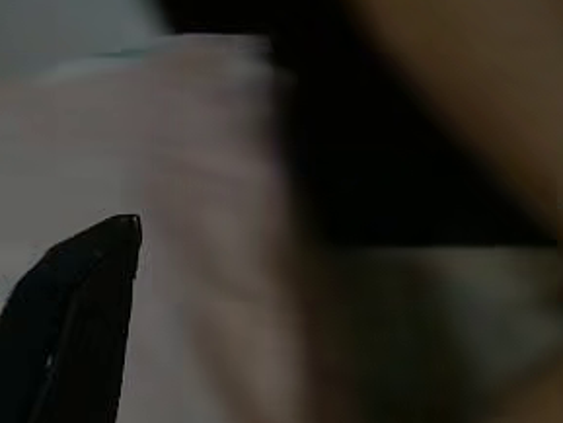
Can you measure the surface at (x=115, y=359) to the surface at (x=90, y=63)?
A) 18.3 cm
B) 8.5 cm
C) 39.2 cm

C

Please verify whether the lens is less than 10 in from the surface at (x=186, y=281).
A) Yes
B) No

B

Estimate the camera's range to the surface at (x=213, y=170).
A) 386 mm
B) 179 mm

A

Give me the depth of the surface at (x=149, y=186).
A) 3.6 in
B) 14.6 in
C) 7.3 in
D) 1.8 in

B

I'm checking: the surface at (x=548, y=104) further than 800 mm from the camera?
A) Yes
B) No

B

